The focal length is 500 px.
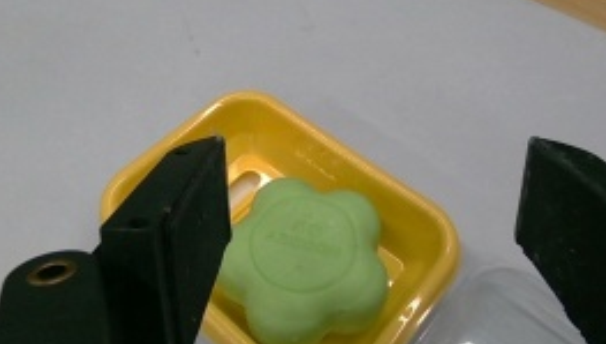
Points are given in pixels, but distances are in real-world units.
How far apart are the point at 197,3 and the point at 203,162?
27.2 centimetres

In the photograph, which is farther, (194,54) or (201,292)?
(194,54)

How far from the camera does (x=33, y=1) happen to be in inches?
13.23

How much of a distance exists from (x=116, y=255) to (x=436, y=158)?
0.21 m

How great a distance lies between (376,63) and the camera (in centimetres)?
29.5

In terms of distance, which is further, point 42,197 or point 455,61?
point 455,61

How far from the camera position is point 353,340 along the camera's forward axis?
18.3 centimetres

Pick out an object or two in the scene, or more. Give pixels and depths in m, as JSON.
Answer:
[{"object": "yellow dish", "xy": [425, 225], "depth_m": 0.198}]

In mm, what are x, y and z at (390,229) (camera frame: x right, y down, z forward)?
(38, 24, 212)

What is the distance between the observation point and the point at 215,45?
0.31 meters

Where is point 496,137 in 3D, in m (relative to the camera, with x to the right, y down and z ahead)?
(0.104, -0.018, 0.261)

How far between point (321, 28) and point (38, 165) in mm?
178

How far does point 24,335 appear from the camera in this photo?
5.8cm

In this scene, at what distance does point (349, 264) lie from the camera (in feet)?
0.57

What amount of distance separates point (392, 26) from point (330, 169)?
13.7 cm

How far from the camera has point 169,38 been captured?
313 mm

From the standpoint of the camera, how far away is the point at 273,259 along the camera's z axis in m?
0.17
